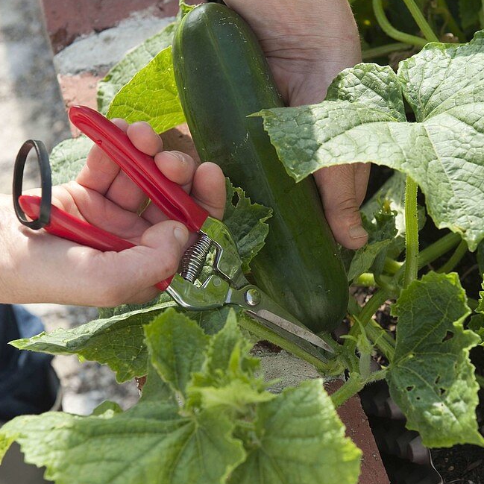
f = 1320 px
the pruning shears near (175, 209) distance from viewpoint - 75.2 cm
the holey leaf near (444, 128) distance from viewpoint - 68.1 cm
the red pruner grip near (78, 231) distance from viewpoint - 71.3 cm
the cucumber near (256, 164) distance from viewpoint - 76.5 cm
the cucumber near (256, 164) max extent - 20.3 cm
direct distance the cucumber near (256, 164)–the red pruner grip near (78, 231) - 11.4 cm
